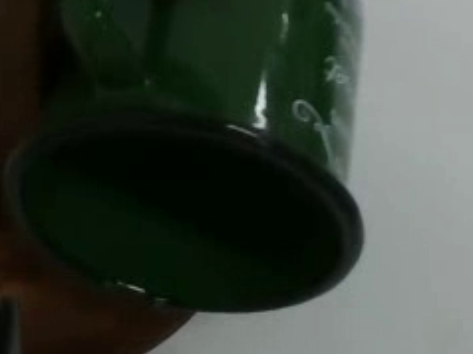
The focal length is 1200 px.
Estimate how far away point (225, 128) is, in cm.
26.2
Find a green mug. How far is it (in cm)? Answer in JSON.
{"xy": [181, 172], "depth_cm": 33.8}
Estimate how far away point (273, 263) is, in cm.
31.7
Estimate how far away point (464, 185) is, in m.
0.409
